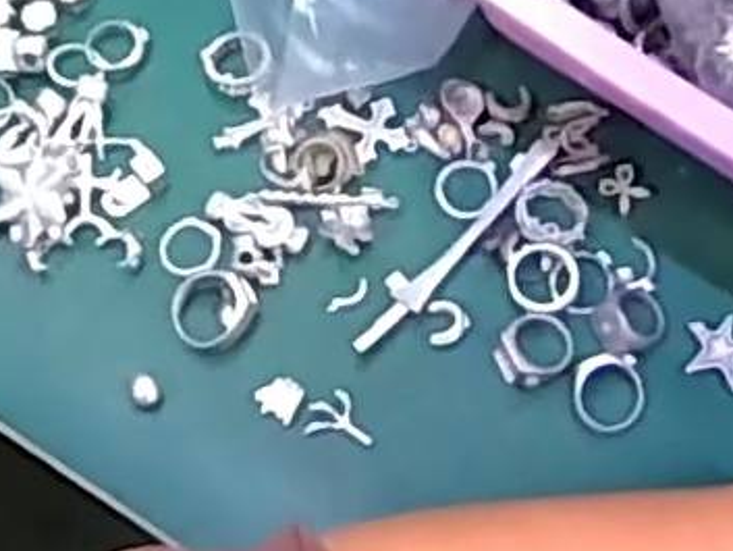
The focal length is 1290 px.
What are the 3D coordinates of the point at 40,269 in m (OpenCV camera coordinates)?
(-0.107, -0.001, 0.433)

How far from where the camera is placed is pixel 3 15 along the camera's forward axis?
1.517 feet

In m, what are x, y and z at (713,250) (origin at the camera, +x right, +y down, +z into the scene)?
(0.117, -0.008, 0.430)

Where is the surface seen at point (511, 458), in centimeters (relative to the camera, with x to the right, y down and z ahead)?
(4.7, 5.9, 40.9)

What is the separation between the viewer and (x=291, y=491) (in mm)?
405

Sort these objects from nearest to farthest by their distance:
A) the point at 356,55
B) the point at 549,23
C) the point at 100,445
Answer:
the point at 549,23, the point at 100,445, the point at 356,55

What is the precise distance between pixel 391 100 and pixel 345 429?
117 millimetres

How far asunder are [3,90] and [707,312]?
249mm

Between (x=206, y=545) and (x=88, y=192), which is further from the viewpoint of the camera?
(x=88, y=192)

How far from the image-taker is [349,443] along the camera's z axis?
1.344 feet

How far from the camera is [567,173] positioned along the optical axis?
43.6 cm

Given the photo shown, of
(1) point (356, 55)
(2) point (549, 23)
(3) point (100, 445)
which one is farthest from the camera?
(1) point (356, 55)

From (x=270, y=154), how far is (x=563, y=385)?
126mm

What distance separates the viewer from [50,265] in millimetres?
434

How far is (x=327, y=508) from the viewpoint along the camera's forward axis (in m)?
0.404

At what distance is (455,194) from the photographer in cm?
44.1

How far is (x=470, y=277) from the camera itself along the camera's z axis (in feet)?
1.397

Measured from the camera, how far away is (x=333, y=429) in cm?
41.1

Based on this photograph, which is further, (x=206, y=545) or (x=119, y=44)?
(x=119, y=44)

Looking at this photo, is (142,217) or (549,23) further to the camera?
(142,217)

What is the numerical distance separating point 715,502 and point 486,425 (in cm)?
9.0

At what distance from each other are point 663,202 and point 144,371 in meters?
0.182

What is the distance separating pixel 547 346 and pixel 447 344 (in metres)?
0.033
